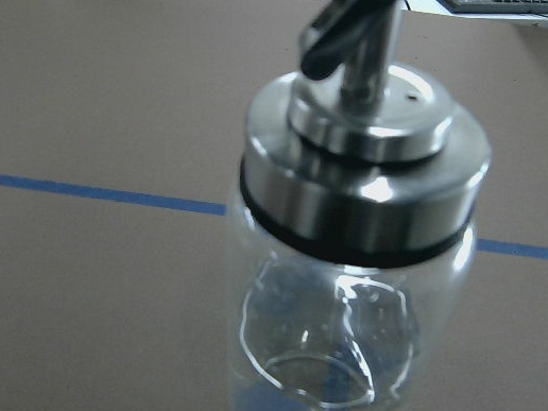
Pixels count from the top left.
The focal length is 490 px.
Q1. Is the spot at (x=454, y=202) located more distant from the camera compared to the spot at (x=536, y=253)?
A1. nope

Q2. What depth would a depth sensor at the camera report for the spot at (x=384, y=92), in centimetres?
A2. ~9.7 cm

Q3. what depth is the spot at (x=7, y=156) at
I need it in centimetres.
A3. ~34.0 cm

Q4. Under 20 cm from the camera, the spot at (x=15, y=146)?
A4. nope

